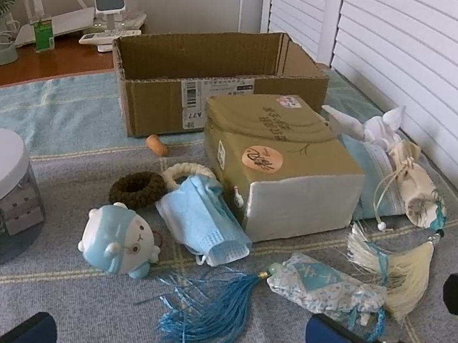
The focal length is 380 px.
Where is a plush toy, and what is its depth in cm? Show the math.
Pixel: (119, 241)
Endpoints: (110, 273), (132, 210)
Size in the image = √((132 - 110)² + (273 - 210)²) = 67 px
Actual size ≈ 4.5 cm
Depth = focal length · actual size / size in the image = 380 · 4.5 / 67 = 25.5 cm
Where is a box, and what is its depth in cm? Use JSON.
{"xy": [167, 91], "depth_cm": 35.8}
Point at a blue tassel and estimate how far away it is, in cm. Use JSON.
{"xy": [207, 315], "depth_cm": 24.4}
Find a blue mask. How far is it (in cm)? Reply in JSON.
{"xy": [196, 213], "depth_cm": 26.5}
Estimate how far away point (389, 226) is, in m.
0.30
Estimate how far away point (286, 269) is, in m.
0.25
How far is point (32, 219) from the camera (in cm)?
29.9
